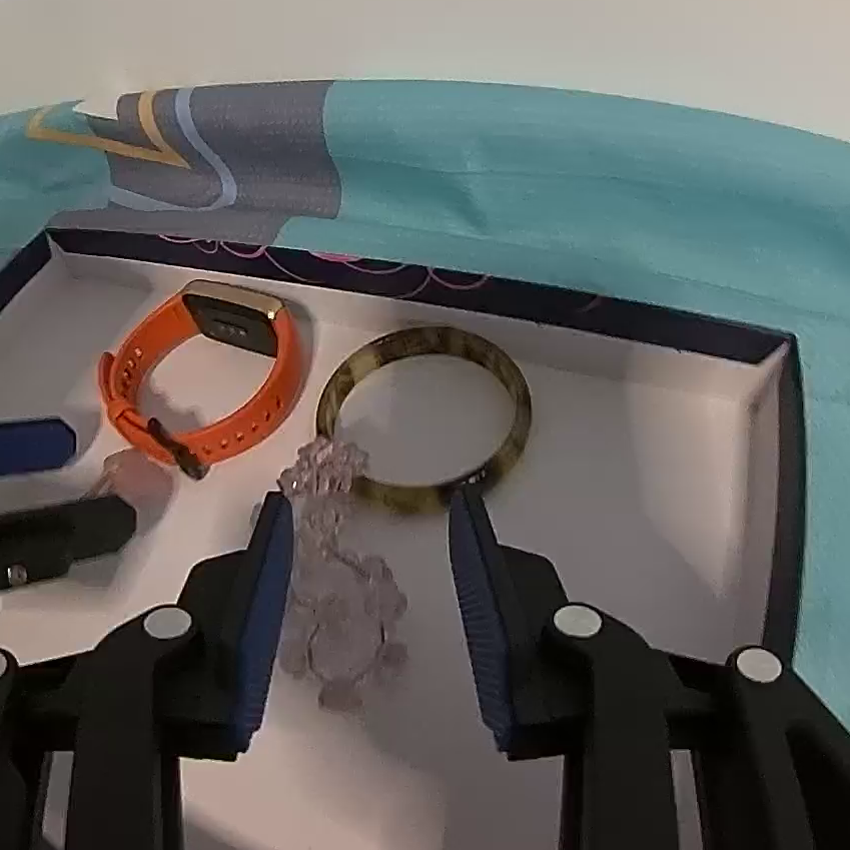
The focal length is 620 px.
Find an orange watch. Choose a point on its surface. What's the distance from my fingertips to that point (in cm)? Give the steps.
Where the fingertips would meet: pixel (373, 526), depth ~ 12.9 cm
Orange watch: pixel (239, 317), depth ~ 19.9 cm
Ahead = object depth - fingertip depth = 19.9 - 12.9 = 7.0 cm
Right of the fingertips ~ -4.3 cm
Down from the fingertips ~ -5.0 cm
Distance = sqrt(ahead**2 + right**2 + down**2) = sqrt(7.0**2 + (-4.3)**2 + (-5.0)**2) = 9.6 cm
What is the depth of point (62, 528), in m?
0.138
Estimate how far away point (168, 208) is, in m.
0.332
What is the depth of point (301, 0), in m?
0.240
